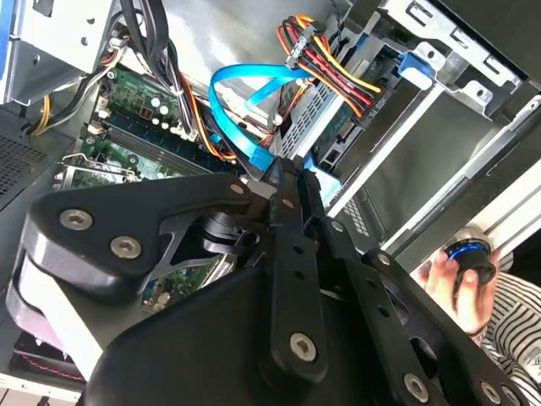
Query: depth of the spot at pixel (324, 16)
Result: 11.4 inches
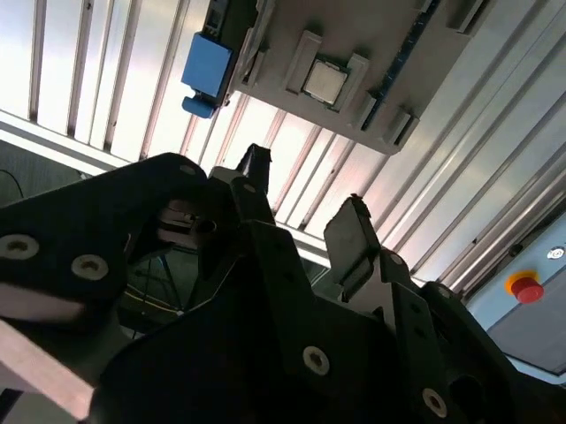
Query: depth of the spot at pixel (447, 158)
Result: 14.7 inches
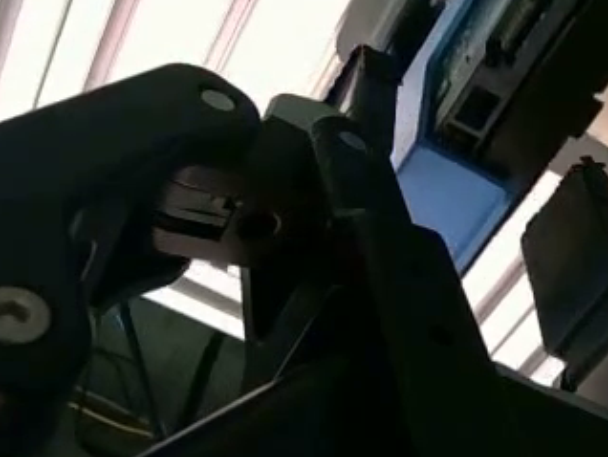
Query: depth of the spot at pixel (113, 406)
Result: 65.7 inches
